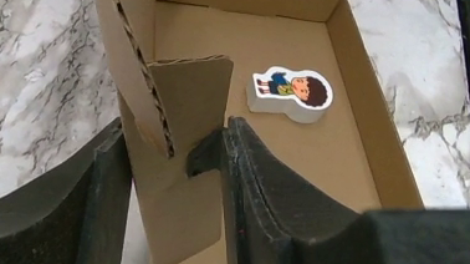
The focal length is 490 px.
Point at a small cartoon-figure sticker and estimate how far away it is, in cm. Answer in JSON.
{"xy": [300, 95], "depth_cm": 29.3}
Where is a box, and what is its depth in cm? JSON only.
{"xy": [187, 33], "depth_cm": 32.7}
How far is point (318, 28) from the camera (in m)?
0.356
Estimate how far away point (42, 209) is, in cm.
7.8
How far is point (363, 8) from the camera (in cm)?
38.5
